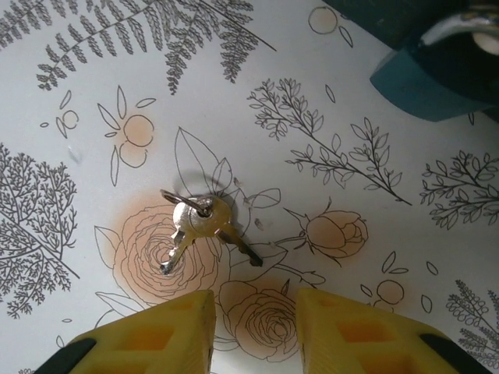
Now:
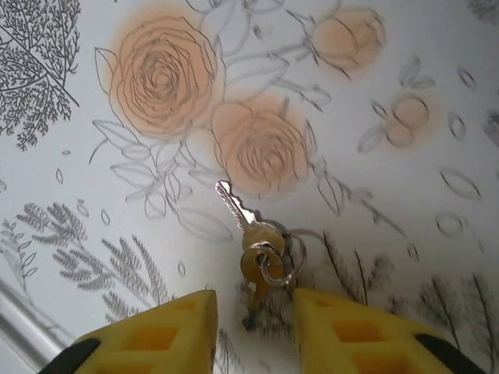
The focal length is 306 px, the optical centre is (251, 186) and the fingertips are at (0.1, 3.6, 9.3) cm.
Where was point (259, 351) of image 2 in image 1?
out of view
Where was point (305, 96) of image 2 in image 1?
[302, 277]
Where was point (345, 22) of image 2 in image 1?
[333, 220]
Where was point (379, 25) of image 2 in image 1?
[362, 224]
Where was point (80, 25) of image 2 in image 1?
[77, 204]
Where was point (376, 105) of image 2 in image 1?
[363, 286]
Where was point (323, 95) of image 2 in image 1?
[319, 277]
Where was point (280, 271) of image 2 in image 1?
out of view
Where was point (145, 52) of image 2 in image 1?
[148, 233]
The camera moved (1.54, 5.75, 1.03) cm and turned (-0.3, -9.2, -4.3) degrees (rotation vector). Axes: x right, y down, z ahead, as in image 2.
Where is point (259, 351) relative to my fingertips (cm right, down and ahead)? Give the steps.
Same point in image 1: out of view, so can't triangulate
Depth ≈ 10.1 cm
Right of the camera = (x - centre x) × depth / focal length = (259 - 251) × 10.1 / 306 = 0.3 cm
Down from the camera = (y - centre y) × depth / focal length = (351 - 186) × 10.1 / 306 = 5.4 cm
Offset = (right, down, depth) - fingertips = (0.3, 5.4, 10.1) - (0.1, 3.6, 9.3) = (0.2, 1.8, 0.8) cm
Is that point where the fingertips would close? no
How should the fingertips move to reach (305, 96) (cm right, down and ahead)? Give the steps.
Same point in image 1: (302, 277)
Lens distortion: small
Without the rotation = (302, 277) rotated by (0.3, 9.2, 4.3) degrees = (347, 284)
Disparity in y = 284 - 96 = 188 px
Pixels from centre = 284 - 186 = 98 px
Depth = (focal length × move down - pixels from centre × move ahead) / disparity = (306 × 5.75 - 98 × 1.03) / 188 = (1759.5 - 100.94) / 188 = 1658.56 / 188 = 8.8 cm
Right of the camera = (x - centre x) × depth / focal length = (305 - 251) × 8.8 / 306 = 1.6 cm
Down from the camera = (y - centre y) × depth / focal length = (96 - 186) × 8.8 / 306 = -2.6 cm
Offset = (right, down, depth) - fingertips = (1.6, -2.6, 8.8) - (0.1, 3.6, 9.3) = (1.5, -6.2, -0.5) cm
Is that point where the fingertips would close? no
